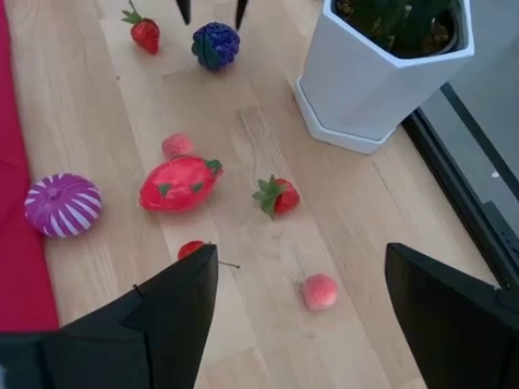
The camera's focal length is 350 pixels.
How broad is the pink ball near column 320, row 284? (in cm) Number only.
2.9
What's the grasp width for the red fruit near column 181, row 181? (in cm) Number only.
6.0
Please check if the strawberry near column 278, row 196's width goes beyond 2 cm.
yes
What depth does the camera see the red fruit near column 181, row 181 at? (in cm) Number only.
29.8
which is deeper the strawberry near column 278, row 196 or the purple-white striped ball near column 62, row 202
strawberry
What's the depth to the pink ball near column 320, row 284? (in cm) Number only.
30.6
